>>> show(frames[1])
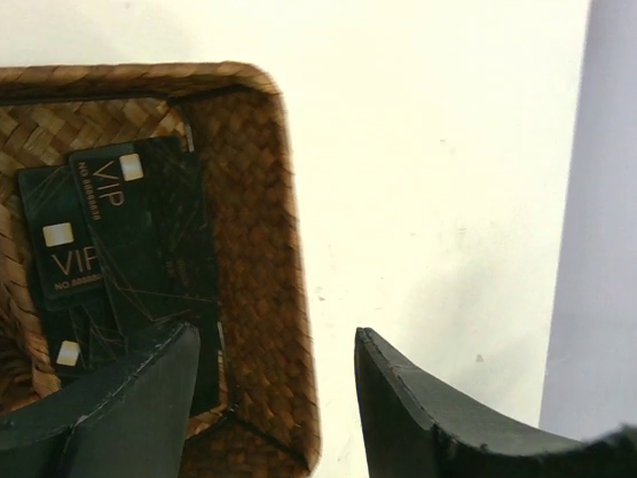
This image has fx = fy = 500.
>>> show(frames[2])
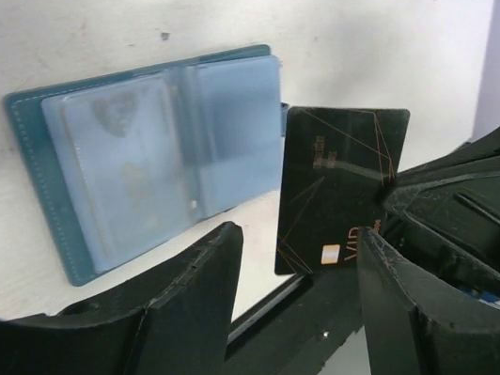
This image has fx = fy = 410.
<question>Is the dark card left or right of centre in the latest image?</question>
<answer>Right.</answer>
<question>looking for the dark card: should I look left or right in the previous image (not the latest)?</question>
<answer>Left.</answer>
